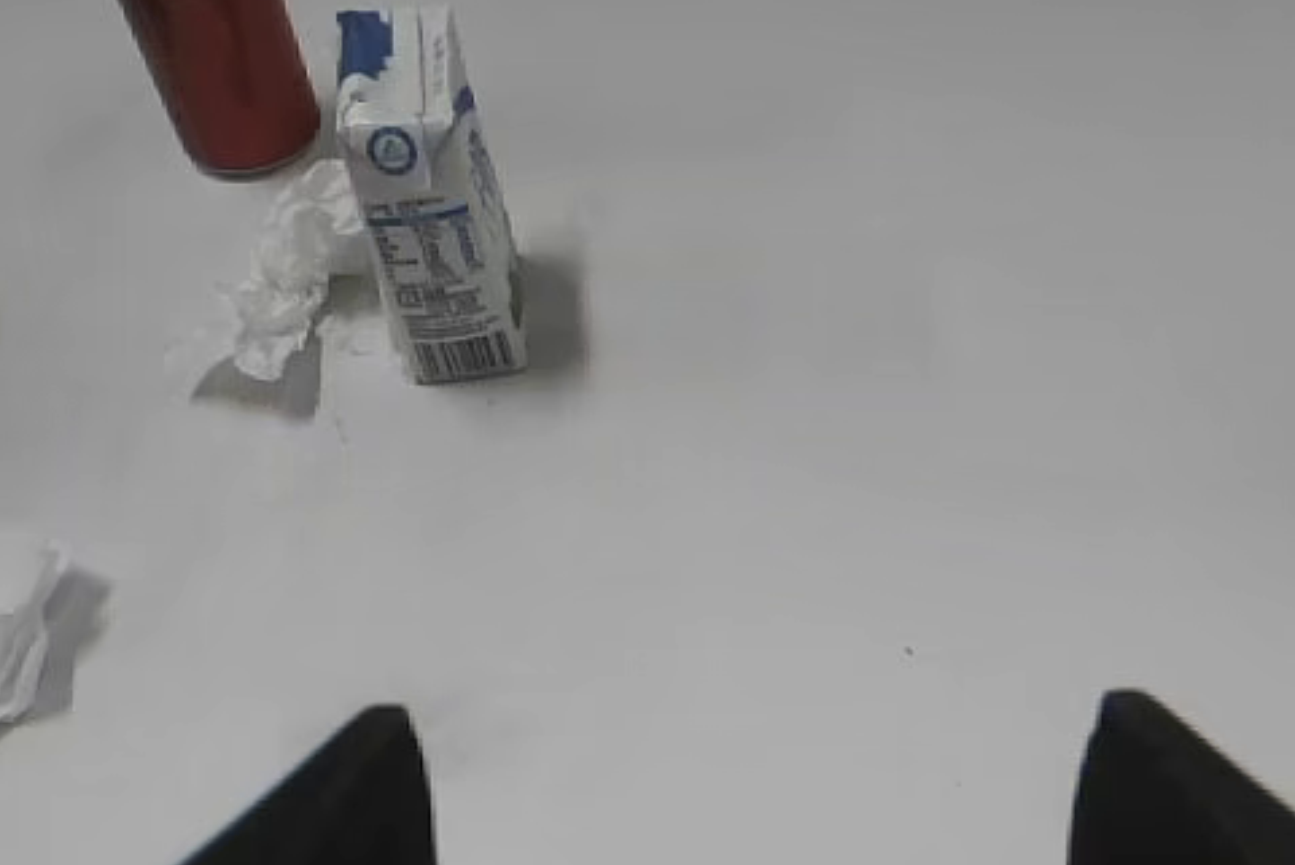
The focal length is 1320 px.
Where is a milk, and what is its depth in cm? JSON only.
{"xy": [418, 157], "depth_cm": 38.2}
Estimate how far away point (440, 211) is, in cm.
39.5
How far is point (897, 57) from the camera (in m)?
0.56
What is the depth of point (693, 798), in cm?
35.8
